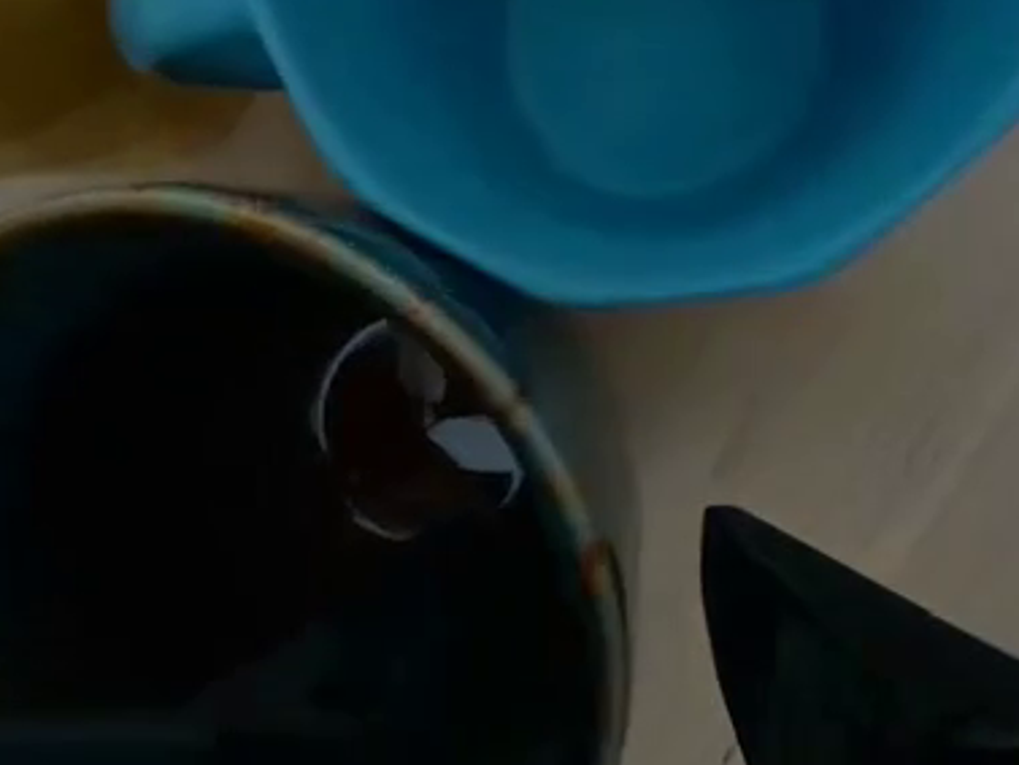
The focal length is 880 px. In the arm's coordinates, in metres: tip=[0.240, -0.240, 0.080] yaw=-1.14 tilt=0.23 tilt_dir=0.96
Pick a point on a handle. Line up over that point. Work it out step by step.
Handle: pixel (182, 22)
Spot straight below the gripper: (615, 420)
Gap right in the picture ≈ -0.055 m
Gap up in the picture ≈ 0.066 m
Picture right, in the arm's axes = (cos(yaw), sin(yaw)) = (cos(-1.14), sin(-1.14)) = (0.418, -0.909)
Picture up, in the arm's axes = (-sin(yaw), cos(yaw)) = (0.909, 0.418)
Move = gap right × picture right + gap up × picture up = -0.055 × (0.418, -0.909) + 0.066 × (0.909, 0.418) = (0.037, 0.078) m
New position = tip + move = (0.240, -0.240) + (0.037, 0.078) = (0.277, -0.162) m
Length of the move = √(0.037² + 0.078²) = 0.086 m
Lined up to begin with (within 0.02 m)? 0.086 ≥ 0.02, so no
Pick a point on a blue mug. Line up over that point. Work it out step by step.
Blue mug: pixel (644, 93)
Spot straight below the gripper: (615, 420)
Gap right in the picture ≈ 0.005 m
Gap up in the picture ≈ 0.070 m
Picture right, in the arm's axes = (cos(yaw), sin(yaw)) = (cos(-1.14), sin(-1.14)) = (0.418, -0.909)
Picture up, in the arm's axes = (-sin(yaw), cos(yaw)) = (0.909, 0.418)
Move = gap right × picture right + gap up × picture up = 0.005 × (0.418, -0.909) + 0.070 × (0.909, 0.418) = (0.066, 0.025) m
New position = tip + move = (0.240, -0.240) + (0.066, 0.025) = (0.306, -0.215) m
Length of the move = √(0.066² + 0.025²) = 0.071 m
Lined up to begin with (within 0.02 m)? 0.071 ≥ 0.02, so no
